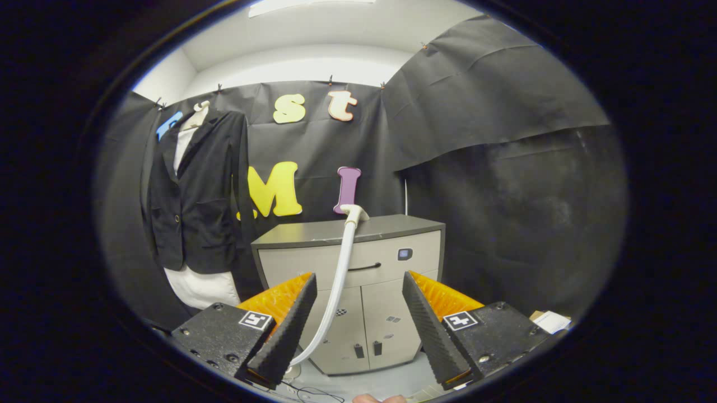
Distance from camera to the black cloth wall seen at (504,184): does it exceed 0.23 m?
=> Yep.
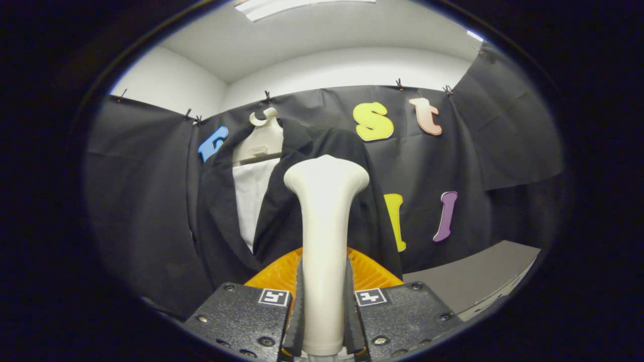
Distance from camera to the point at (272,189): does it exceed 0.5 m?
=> Nope.
